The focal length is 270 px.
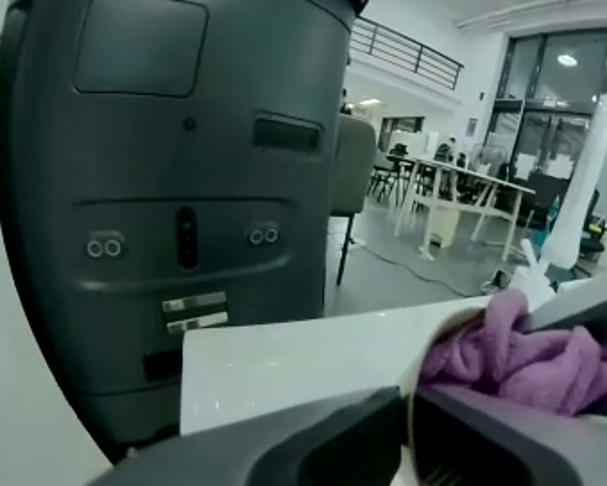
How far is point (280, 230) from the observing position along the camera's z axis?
1.533 ft

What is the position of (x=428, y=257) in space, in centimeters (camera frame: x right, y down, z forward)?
(94.2, 10.8, 190.2)

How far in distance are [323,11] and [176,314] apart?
51.1cm

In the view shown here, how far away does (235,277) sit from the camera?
1.488 feet

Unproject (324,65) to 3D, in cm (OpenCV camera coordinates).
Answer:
(1.8, -28.8, 40.7)

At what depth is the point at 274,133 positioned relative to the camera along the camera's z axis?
405 millimetres

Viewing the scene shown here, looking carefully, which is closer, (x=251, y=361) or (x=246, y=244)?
(x=251, y=361)

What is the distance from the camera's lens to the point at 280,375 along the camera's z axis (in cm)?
25.3

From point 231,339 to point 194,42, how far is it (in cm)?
35.0

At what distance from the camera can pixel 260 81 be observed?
0.36 metres

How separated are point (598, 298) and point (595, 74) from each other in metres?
5.67

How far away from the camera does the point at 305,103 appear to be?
0.41 metres

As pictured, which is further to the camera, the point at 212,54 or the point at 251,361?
the point at 212,54

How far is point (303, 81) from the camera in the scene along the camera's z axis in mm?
396

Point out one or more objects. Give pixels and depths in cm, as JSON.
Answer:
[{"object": "large dark machine", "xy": [188, 140], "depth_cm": 35.5}]

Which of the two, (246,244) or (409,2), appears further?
(409,2)

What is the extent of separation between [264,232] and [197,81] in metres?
0.23

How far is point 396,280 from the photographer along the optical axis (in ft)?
5.08
